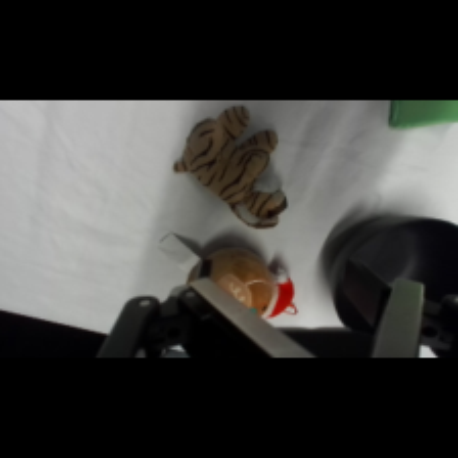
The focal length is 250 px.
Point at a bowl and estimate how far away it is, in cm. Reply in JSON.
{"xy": [393, 256], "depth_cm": 35.2}
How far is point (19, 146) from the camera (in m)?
0.287
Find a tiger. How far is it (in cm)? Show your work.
Location: (234, 164)
Edges: (193, 127), (283, 194)
Size in the image = √((283 − 193)² + (194 − 127)²) = 112 px
Physical size ≈ 11.8 cm
Depth = focal length × physical size ÷ size in the image = 250 × 11.8 ÷ 112 = 26.3 cm
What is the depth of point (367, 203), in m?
0.331
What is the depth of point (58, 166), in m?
0.296
